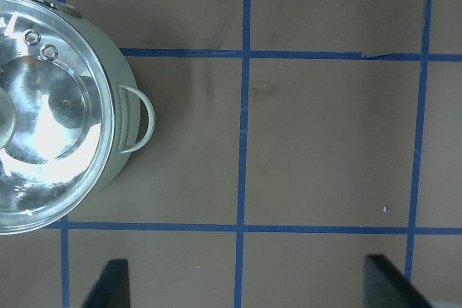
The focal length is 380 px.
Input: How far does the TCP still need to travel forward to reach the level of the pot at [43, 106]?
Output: 253 mm
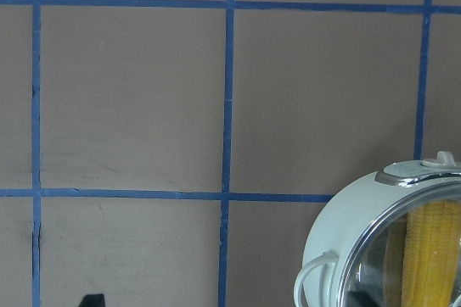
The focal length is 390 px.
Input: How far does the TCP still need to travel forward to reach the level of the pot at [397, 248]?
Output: 295 mm
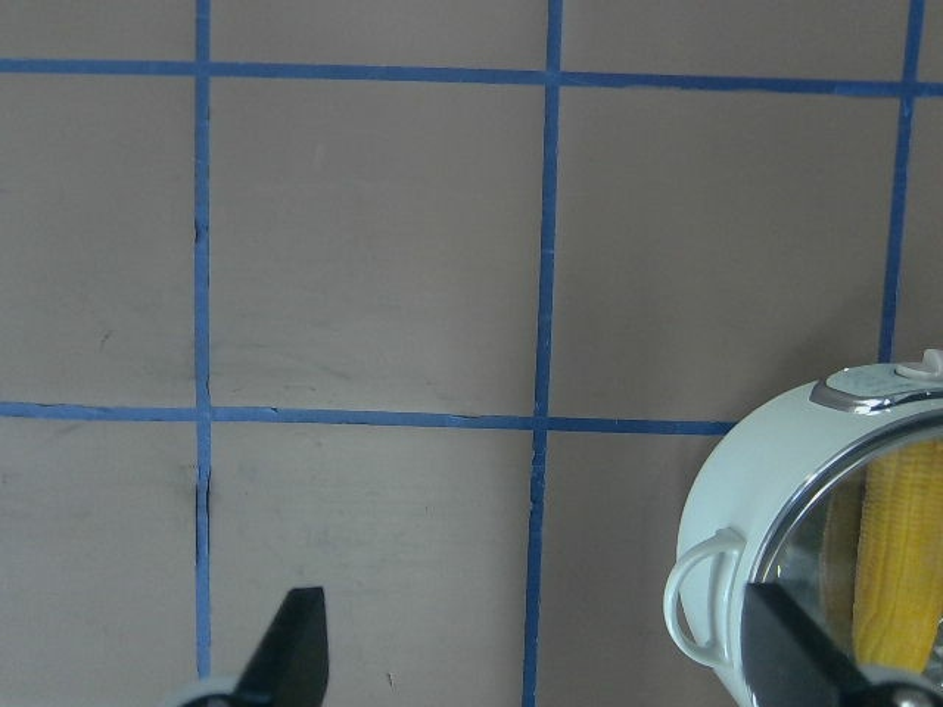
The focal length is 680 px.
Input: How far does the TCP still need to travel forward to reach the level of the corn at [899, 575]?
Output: 229 mm
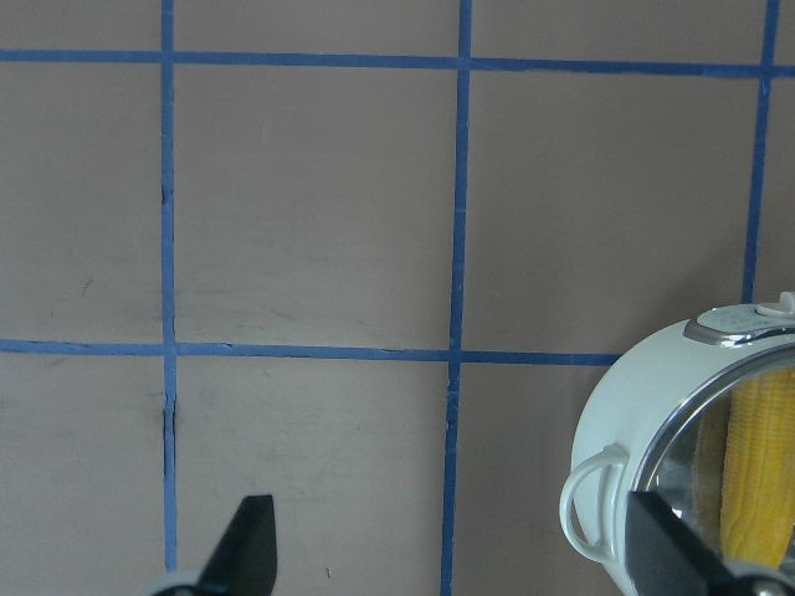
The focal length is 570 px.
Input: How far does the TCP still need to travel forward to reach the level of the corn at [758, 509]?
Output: 227 mm
